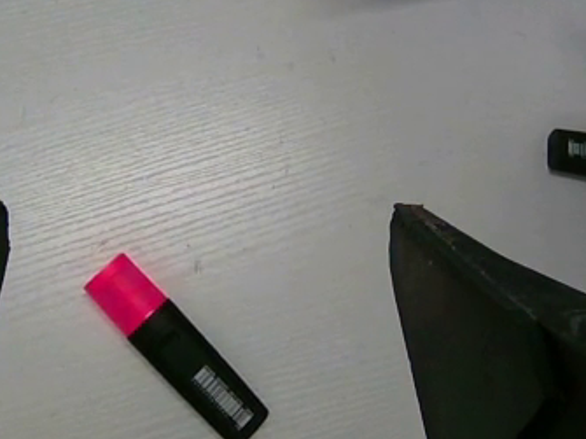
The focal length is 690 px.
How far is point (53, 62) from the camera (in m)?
0.372
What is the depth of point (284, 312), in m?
0.345
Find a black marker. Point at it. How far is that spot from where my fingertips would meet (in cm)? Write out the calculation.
Where the fingertips would meet: pixel (194, 218), depth ≈ 14.9 cm
Black marker: pixel (121, 291), depth ≈ 32.5 cm
Forward = object depth − fingertip depth = 32.5 − 14.9 = 17.6 cm
Right of the fingertips ≈ -4.1 cm
Down from the fingertips ≈ 5.4 cm
Total distance = √(forward² + right² + down²) = √(17.6² + (-4.1)² + 5.4²) = 18.9 cm
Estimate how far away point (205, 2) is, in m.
0.390
